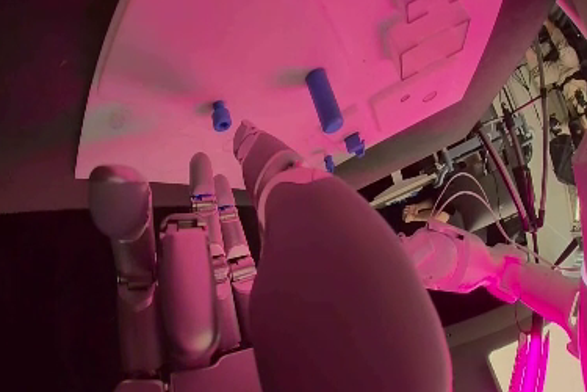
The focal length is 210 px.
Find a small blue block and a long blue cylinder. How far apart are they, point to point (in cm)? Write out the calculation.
Small blue block: at (221, 119), depth ~ 13.7 cm
Long blue cylinder: at (321, 90), depth ~ 13.9 cm
Difference in the image plane ~ 7.3 cm
Depth difference = 13.9 - 13.7 = 0.2 cm
Distance = sqrt(difference in the image plane**2 + depth difference**2) = sqrt(7.3**2 + 0.2**2) = 7.3 cm
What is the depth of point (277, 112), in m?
0.19
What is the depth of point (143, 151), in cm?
17.2
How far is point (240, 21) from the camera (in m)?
0.10
